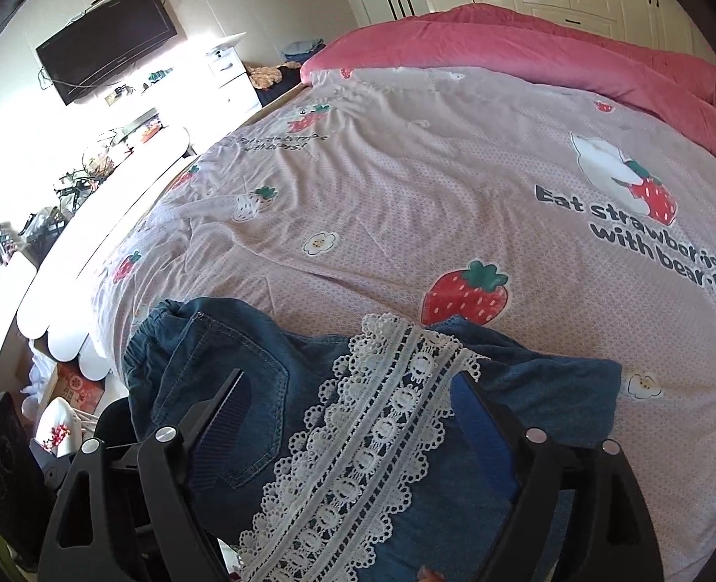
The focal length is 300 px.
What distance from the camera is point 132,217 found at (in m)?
0.974

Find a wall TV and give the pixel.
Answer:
(107,44)

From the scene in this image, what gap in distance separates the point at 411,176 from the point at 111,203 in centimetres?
133.5

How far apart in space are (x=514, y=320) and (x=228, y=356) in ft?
0.684

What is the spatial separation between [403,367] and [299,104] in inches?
28.38

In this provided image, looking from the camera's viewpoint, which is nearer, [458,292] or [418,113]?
[458,292]

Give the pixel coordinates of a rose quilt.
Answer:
[545,44]

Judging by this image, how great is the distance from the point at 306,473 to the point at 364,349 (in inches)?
3.16

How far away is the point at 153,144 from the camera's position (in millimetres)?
1028

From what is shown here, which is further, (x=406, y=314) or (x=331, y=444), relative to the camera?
(x=406, y=314)

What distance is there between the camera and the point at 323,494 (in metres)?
0.129

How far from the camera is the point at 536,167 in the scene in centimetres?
26.2

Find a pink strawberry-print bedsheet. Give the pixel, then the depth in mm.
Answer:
[401,197], 291 mm

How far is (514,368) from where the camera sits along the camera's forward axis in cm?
14.0

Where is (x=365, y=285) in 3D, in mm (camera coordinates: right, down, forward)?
(6, -5, 240)

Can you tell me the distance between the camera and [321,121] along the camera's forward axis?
0.495 m

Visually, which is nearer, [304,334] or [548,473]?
[548,473]

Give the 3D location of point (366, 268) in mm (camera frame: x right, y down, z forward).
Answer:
(8, -19, 254)

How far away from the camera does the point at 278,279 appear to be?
0.901 ft

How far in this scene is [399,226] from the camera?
0.884 feet

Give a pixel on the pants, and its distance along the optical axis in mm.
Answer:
(259, 351), 197 mm
